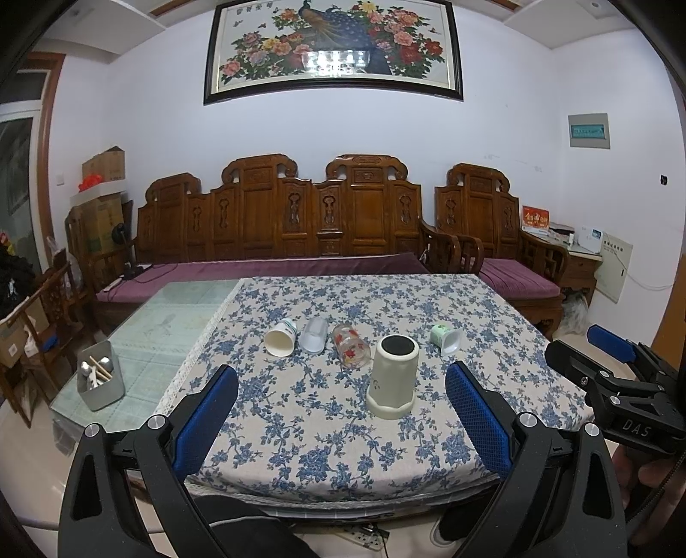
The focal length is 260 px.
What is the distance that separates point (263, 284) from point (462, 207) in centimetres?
139.7

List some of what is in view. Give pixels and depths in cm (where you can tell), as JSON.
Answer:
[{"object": "clear plastic cup", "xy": [315, 335]}, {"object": "red-flowered glass", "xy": [350, 346]}, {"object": "floral tablecloth", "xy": [326, 429], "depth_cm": 40.6}, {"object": "white paper cup", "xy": [281, 338], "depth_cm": 57.9}, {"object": "beige cup", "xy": [393, 382], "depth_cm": 39.3}, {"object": "carved wooden sofa", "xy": [279, 223], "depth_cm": 161.9}]

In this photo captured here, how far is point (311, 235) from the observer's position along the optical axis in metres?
1.642

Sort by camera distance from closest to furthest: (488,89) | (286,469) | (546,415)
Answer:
(286,469), (546,415), (488,89)

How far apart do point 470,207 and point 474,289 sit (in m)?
0.963

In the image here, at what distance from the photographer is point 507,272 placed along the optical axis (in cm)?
134.1

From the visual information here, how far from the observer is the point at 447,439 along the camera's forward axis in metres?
0.372

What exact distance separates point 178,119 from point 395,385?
6.996ft

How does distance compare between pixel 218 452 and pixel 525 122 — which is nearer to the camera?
pixel 218 452

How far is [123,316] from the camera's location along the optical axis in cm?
110.3

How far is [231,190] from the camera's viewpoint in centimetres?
156.1

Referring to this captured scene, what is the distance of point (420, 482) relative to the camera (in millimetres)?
320

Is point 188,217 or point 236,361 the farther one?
point 188,217

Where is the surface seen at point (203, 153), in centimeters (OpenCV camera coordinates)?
(-97.0, -96.4, 147.8)

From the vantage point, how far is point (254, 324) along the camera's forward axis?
702 millimetres

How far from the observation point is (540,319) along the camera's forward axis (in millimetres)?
1209

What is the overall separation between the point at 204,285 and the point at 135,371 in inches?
21.18

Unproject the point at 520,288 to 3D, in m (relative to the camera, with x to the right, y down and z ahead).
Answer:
(0.922, -0.016, 1.147)
